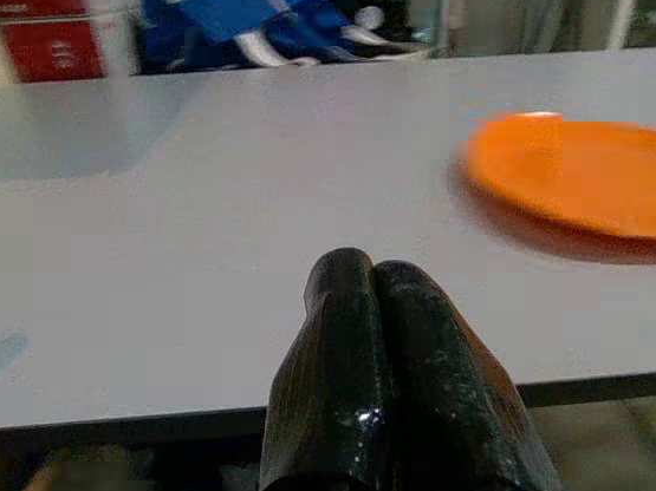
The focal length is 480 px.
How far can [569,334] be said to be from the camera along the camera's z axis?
21.7 centimetres

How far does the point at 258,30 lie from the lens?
0.845 metres

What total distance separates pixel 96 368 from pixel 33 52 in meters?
0.775

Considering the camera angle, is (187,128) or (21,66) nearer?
(187,128)

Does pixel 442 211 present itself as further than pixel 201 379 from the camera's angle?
Yes

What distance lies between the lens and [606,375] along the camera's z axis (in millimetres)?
195

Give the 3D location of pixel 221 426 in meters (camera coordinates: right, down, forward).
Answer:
(-0.043, 0.073, 0.193)

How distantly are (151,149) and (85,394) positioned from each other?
1.010 ft

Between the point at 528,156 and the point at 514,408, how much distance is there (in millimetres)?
368

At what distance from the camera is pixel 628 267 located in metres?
0.258

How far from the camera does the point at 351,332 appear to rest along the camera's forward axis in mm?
65

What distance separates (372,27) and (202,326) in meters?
0.927

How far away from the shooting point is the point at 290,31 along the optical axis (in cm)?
86.5

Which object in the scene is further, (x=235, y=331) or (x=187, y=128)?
(x=187, y=128)

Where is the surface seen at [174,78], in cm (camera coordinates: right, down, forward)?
(-24.3, -26.4, 76.0)

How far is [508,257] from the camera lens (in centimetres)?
27.0

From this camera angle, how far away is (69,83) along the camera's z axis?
30.33 inches

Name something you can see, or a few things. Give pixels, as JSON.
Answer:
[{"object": "plate", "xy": [597, 190]}]
